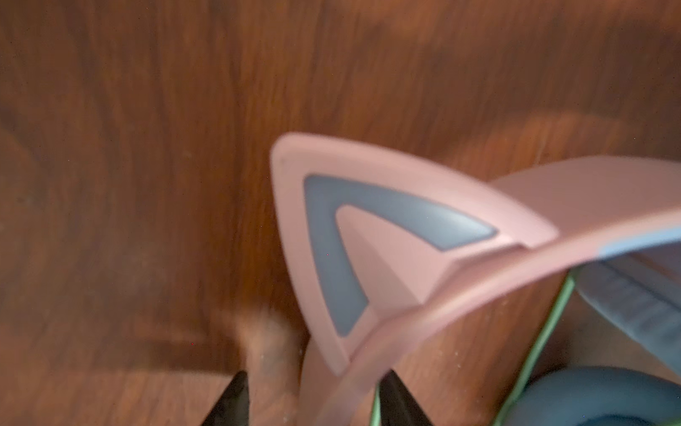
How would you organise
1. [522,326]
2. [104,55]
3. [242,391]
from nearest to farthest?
[104,55] < [242,391] < [522,326]

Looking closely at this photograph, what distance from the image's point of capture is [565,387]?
0.138 metres

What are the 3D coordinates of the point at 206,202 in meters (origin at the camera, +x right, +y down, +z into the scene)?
(-0.036, -0.003, 0.072)

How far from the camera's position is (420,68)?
3.00 inches

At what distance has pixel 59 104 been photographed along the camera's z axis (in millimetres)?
56

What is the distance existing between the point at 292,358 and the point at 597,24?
131 millimetres

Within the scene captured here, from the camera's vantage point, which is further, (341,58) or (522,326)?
(522,326)

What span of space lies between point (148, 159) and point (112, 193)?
1.2 centimetres

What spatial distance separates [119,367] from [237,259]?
0.051 meters

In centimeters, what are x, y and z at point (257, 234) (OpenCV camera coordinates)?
(-2.4, 0.6, 7.9)

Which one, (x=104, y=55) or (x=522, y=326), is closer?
(x=104, y=55)

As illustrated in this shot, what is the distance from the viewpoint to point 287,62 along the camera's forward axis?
0.217 ft

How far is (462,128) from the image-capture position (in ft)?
0.282

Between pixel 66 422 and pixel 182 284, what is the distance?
6.2cm

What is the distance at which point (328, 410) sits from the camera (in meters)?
0.067

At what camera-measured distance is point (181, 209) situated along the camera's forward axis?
0.071 metres

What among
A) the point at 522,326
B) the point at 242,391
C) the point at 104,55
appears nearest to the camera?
the point at 104,55

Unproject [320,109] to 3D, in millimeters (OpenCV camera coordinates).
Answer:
(-5, -24, 72)

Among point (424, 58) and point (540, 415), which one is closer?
point (424, 58)

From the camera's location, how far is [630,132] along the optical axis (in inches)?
4.14

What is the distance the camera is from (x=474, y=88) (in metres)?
0.083

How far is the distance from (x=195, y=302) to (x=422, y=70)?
8.7 cm
